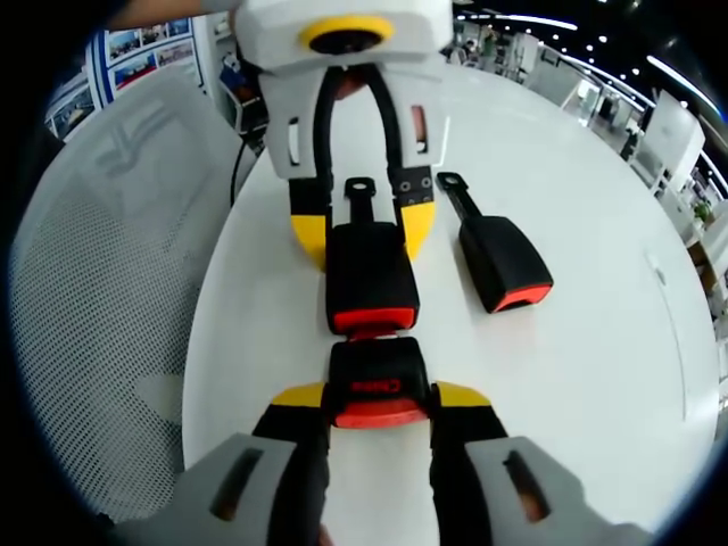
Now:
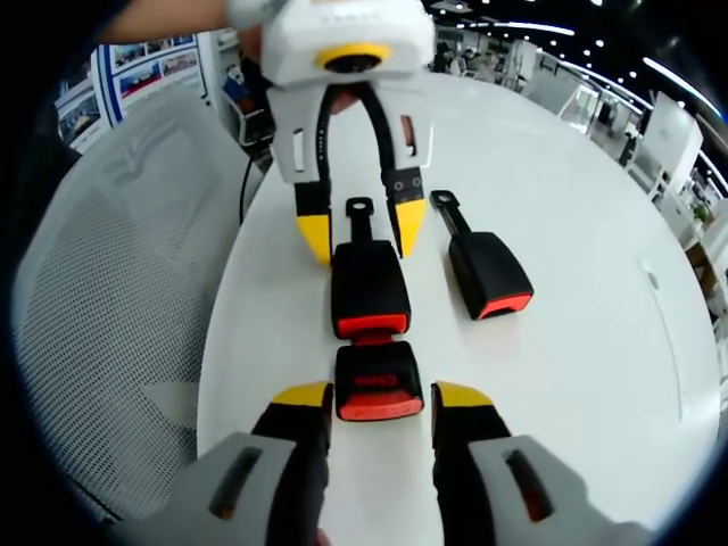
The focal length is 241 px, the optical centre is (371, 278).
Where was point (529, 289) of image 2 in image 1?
[548, 280]
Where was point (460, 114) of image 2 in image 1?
[464, 101]
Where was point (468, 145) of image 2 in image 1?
[473, 131]
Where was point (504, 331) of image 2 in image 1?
[519, 325]
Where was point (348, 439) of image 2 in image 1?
[349, 448]
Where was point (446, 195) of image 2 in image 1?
[453, 177]
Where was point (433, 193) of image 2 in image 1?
[440, 175]
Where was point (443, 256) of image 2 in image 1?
[453, 243]
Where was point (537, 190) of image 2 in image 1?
[546, 179]
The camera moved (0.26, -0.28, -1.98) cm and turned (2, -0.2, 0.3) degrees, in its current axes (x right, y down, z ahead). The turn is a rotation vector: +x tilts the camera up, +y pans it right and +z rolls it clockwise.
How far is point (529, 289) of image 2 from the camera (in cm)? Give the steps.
Match in image 1: (548, 280)
Lens distortion: too large to triangulate
Depth by eye ~ 14.7 cm
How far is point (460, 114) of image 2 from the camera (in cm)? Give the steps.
Match in image 1: (464, 101)
Lens distortion: too large to triangulate
Depth by eye ~ 45.2 cm
